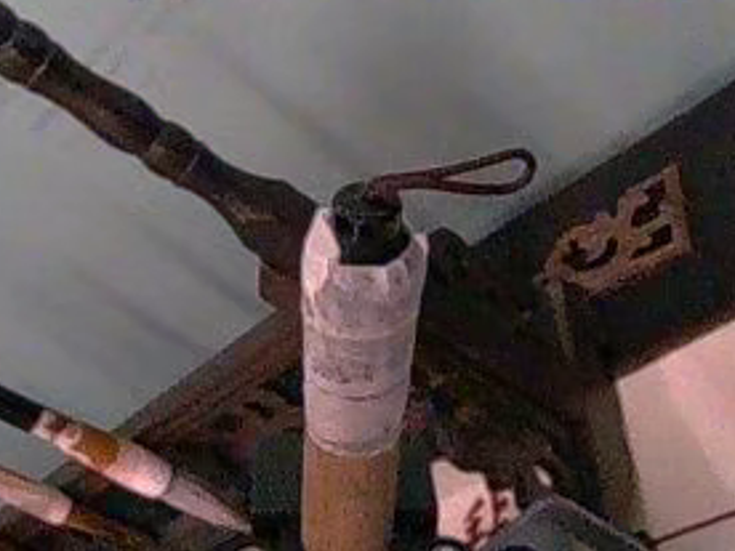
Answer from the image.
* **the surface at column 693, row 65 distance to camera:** 0.356 m
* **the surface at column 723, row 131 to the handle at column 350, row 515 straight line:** 0.247 m
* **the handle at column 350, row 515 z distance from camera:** 0.143 m
